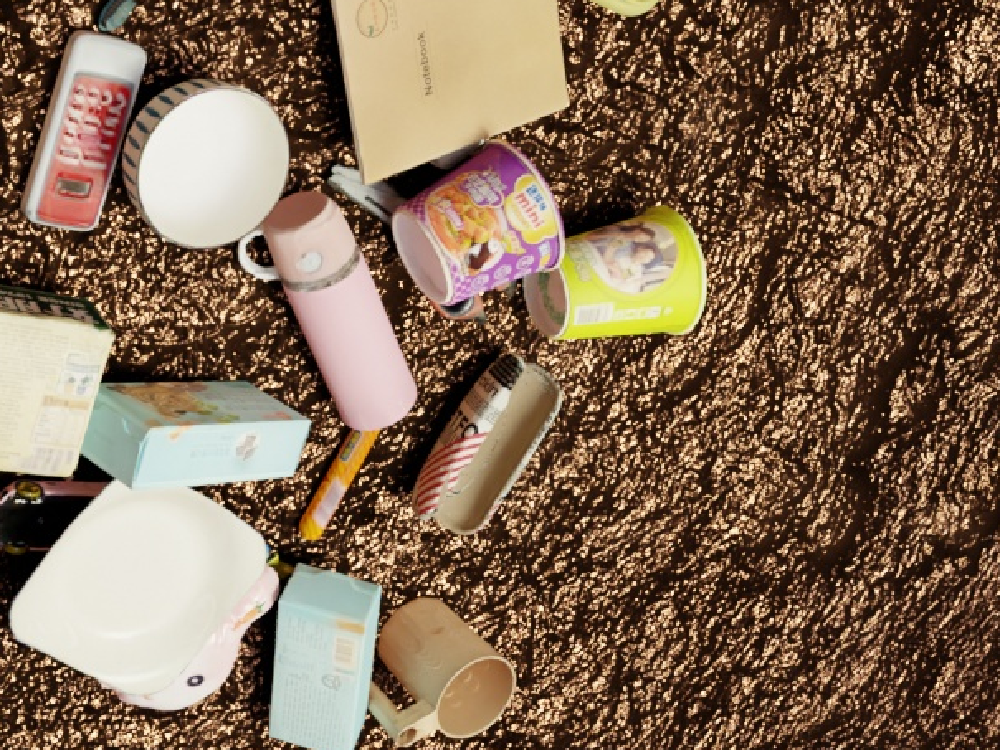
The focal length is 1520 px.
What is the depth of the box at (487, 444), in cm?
130.1
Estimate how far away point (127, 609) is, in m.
1.12
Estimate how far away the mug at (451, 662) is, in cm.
134.8
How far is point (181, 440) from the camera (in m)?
1.08
